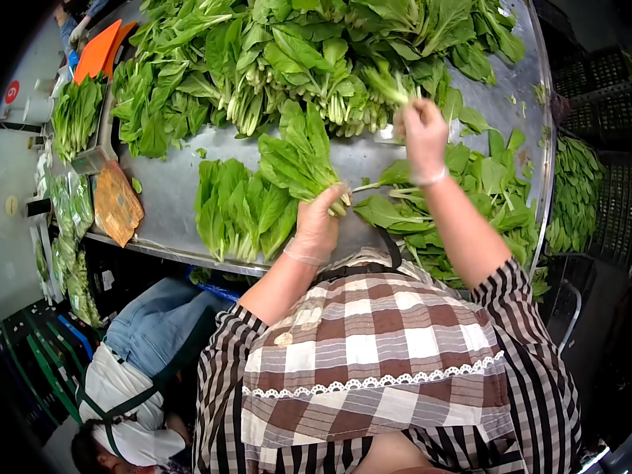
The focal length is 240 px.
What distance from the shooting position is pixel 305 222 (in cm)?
37.3

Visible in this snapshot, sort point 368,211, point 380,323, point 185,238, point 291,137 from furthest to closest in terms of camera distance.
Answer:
point 185,238 → point 368,211 → point 291,137 → point 380,323

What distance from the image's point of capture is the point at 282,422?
0.513ft

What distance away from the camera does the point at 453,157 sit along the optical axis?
434 millimetres

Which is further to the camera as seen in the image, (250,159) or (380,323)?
(250,159)

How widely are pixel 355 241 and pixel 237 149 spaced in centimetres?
34.6

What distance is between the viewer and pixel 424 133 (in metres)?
0.293

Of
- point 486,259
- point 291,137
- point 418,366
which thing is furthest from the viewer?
point 291,137

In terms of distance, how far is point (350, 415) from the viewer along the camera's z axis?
148mm

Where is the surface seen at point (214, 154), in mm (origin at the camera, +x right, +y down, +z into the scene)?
(-248, -197, 526)

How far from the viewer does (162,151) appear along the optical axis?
1.722ft

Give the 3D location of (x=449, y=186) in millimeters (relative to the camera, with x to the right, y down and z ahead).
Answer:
(186, -72, 297)

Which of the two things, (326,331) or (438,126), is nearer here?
(326,331)

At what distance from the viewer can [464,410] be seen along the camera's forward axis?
0.128m

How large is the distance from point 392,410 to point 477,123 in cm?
57.4

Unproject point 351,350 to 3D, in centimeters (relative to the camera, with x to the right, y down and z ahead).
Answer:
(3.1, 10.6, 20.5)

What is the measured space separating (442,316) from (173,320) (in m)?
0.922

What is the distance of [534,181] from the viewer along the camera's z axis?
1.370 ft

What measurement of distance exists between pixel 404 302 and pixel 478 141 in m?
0.447

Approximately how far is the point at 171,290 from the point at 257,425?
3.346ft

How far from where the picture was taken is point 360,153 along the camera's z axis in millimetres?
487

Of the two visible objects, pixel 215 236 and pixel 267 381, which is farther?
pixel 215 236

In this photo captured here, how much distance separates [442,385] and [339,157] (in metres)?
0.454
